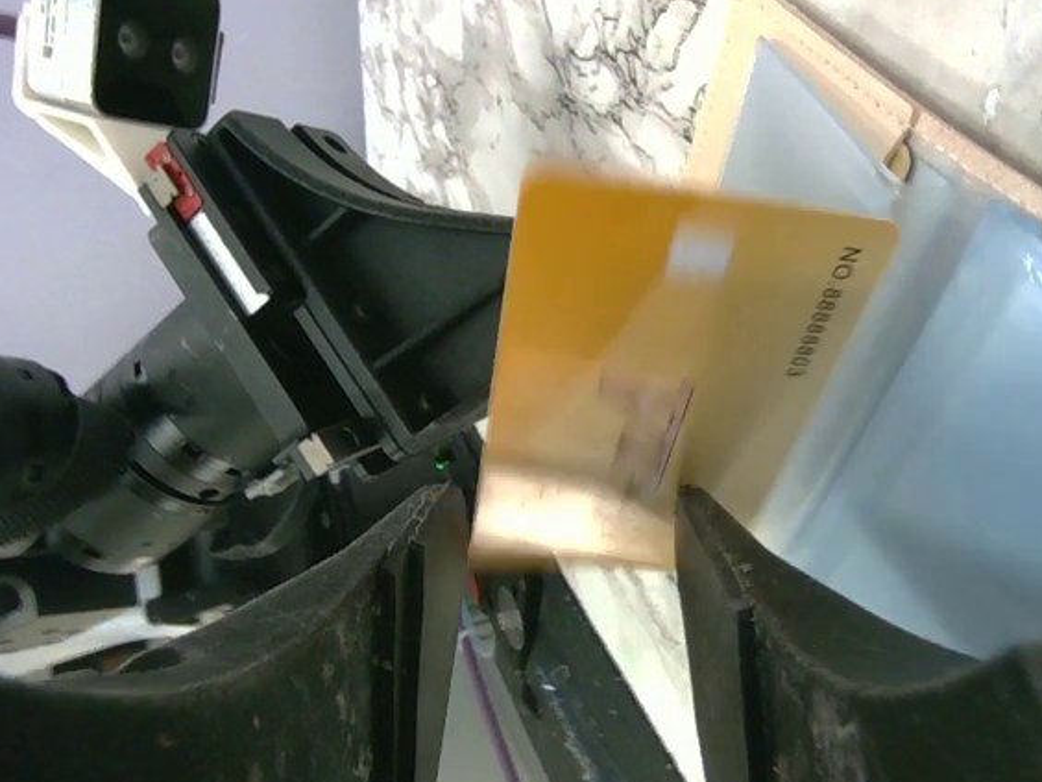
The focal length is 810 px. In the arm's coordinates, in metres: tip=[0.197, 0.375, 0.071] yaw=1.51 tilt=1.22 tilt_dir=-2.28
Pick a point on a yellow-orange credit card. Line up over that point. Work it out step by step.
Yellow-orange credit card: pixel (686, 294)
Going straight down, the gripper lands at: (567, 502)
Error right in the picture ~ 0.025 m
Error up in the picture ~ 0.042 m
Picture right, in the arm's axes = (cos(yaw), sin(yaw)) = (cos(1.51), sin(1.51)) = (0.061, 0.998)
Picture up, in the arm's axes = (-sin(yaw), cos(yaw)) = (-0.998, 0.061)
Move = error right * picture right + error up * picture up = 0.025 * (0.061, 0.998) + 0.042 * (-0.998, 0.061) = (-0.040, 0.028) m
Target = tip + move = (0.197, 0.375) + (-0.040, 0.028) = (0.157, 0.403) m
Length of the move = sqrt((-0.040)**2 + 0.028**2) = 0.049 m
Lined up already (within 0.02 m)? 0.049 >= 0.02, so no
